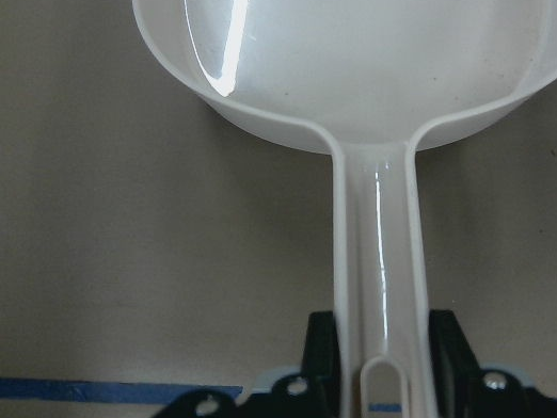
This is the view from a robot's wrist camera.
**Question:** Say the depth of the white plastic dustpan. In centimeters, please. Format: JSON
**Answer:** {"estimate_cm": 26.8}

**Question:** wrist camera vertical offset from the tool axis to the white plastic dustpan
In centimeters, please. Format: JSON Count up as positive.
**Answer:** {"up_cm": 11.3}

